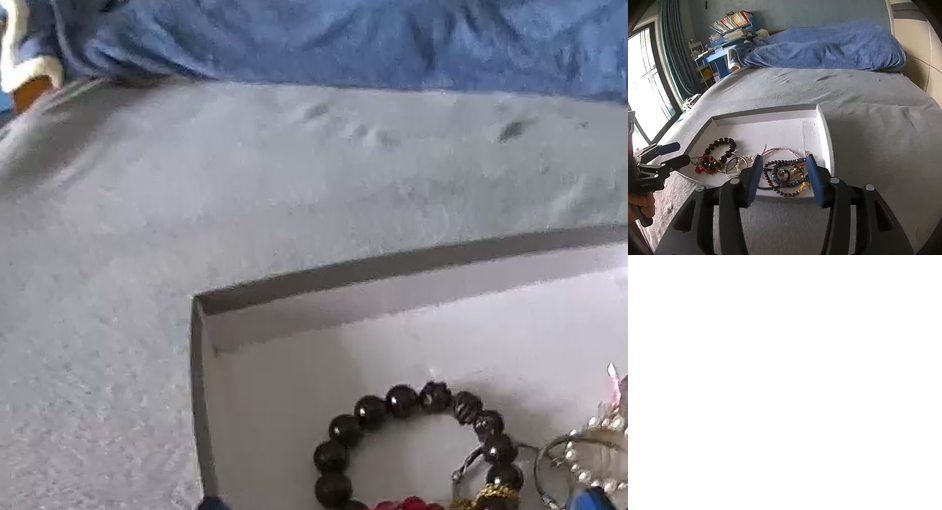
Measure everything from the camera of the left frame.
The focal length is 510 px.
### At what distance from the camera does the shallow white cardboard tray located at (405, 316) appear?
270 mm

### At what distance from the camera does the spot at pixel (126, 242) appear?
366 mm

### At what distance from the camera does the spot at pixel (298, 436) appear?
208 mm

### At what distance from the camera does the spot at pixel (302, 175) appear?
444 mm

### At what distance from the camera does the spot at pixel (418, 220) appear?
373 mm

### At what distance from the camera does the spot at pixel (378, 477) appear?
187 mm

